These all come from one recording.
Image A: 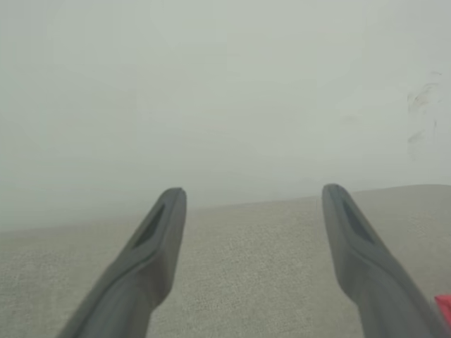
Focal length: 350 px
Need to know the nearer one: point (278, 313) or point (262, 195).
point (278, 313)
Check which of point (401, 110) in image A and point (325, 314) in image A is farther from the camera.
point (401, 110) in image A
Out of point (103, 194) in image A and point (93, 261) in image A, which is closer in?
point (93, 261) in image A
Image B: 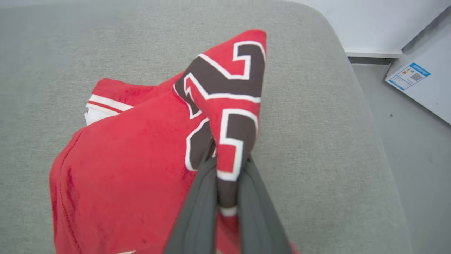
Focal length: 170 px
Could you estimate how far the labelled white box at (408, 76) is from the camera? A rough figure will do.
67 cm
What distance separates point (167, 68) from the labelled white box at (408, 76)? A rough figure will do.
95 cm
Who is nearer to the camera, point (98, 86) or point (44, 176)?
point (44, 176)
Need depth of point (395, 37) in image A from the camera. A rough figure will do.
62 cm
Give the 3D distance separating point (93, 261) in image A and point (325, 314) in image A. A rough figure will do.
22 cm
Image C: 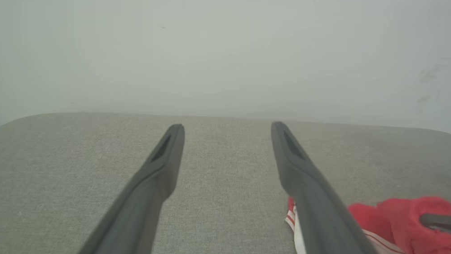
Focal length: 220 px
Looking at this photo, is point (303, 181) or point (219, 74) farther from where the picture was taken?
point (219, 74)
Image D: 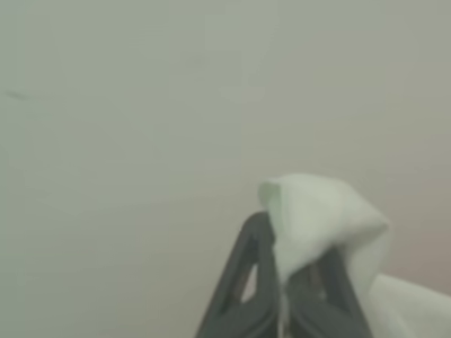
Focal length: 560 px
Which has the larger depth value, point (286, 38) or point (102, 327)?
point (102, 327)
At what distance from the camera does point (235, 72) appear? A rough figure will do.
25 cm
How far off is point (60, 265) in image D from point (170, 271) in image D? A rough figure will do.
6 cm
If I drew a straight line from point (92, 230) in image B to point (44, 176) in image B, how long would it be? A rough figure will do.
9 cm
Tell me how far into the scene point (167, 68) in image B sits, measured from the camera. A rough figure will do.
24 cm
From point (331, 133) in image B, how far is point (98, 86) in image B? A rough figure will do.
31 cm
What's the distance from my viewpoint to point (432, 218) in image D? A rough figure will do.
27 cm
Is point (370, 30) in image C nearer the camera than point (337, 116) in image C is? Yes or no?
yes
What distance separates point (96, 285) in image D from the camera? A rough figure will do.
31 cm
